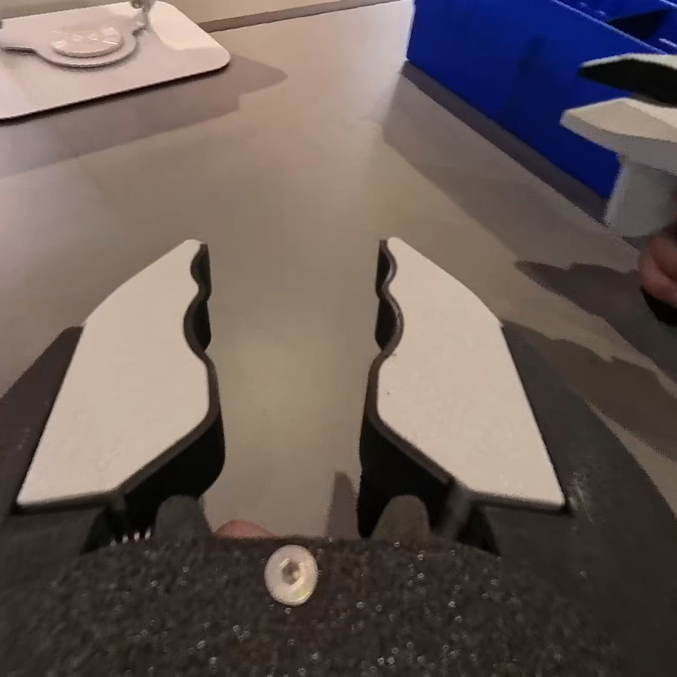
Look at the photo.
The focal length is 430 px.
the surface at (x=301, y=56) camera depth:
0.40 metres
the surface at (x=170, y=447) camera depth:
0.07 metres
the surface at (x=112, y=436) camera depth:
0.07 metres
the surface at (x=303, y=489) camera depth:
0.20 metres
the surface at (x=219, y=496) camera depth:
0.19 metres
